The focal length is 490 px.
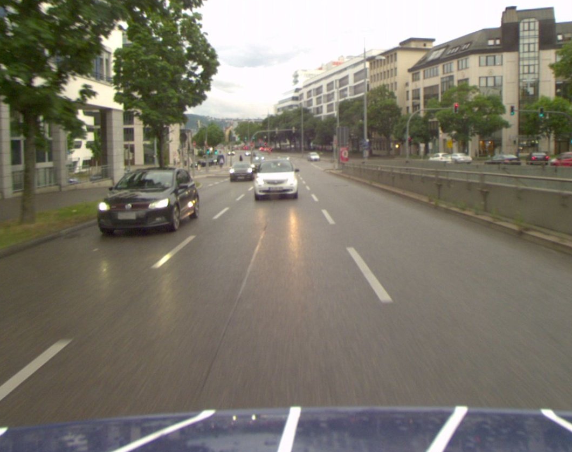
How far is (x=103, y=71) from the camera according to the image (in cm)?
3221

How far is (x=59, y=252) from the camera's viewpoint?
9691mm

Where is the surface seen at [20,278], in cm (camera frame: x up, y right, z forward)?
(-75, -397, 758)

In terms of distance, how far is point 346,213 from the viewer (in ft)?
46.0

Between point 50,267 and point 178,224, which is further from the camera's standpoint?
point 178,224

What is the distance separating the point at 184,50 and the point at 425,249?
1916 cm

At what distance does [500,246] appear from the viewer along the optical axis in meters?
8.50

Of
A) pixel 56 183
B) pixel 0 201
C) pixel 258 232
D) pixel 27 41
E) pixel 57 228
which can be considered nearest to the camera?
pixel 27 41

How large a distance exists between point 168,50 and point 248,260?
1559 cm

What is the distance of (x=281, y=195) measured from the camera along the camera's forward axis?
60.4 ft

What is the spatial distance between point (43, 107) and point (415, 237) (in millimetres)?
8526

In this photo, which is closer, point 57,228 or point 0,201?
point 57,228

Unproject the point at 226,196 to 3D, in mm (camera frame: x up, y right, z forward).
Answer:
(1427, -2698, 22430)

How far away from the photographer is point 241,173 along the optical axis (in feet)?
118

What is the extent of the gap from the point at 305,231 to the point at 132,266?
4213mm

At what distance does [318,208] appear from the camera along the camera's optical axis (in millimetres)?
15660

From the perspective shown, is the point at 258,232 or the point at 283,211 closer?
the point at 258,232

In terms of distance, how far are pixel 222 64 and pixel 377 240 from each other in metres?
16.8

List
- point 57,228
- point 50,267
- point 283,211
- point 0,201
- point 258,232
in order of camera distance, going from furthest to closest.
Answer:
1. point 0,201
2. point 283,211
3. point 57,228
4. point 258,232
5. point 50,267

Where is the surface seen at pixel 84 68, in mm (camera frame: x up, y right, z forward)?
(3881, -4964, 11783)

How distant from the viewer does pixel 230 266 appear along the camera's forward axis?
7.89 metres

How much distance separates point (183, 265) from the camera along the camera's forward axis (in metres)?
8.05

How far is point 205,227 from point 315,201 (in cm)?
632
